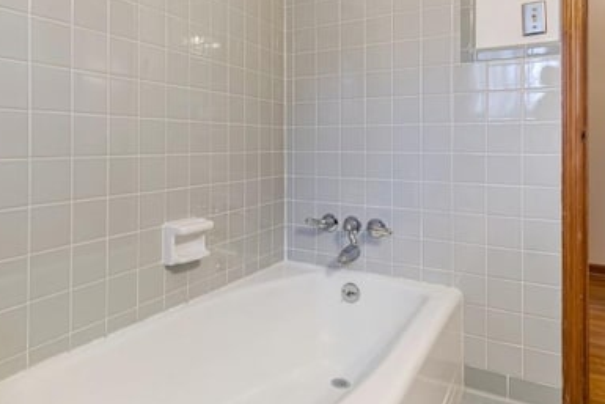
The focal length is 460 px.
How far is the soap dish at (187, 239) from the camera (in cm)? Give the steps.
Endpoints: (161, 227), (213, 227)
Physical size ≈ 17.5 cm
Size in the image = 213 - 161 = 52 px
Distance = focal length · physical size / size in the image = 460 · 17.5 / 52 = 154.8 cm
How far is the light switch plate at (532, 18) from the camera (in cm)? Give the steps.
Endpoints: (534, 1), (534, 35)
Physical size ≈ 12.5 cm
Size in the image = 35 - 1 = 34 px
Distance = focal length · physical size / size in the image = 460 · 12.5 / 34 = 169.1 cm
